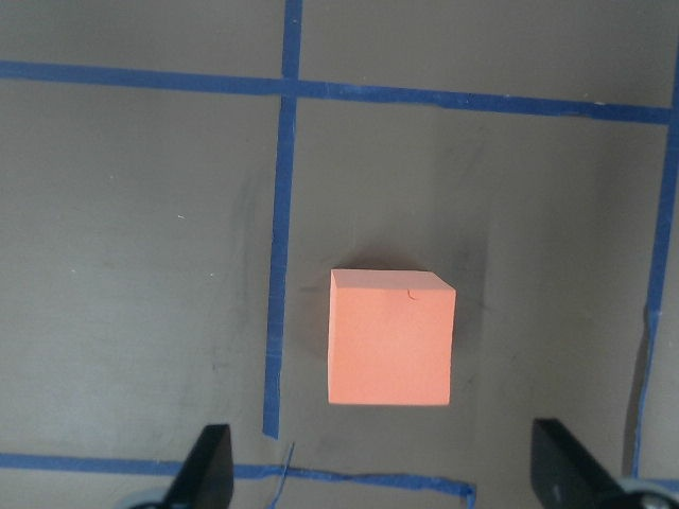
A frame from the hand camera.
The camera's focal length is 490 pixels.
The orange block at (x=392, y=337) is positioned to the gripper's right.
The along-axis distance from the fingertips to the orange block at (x=392, y=337) works out to 9 cm.
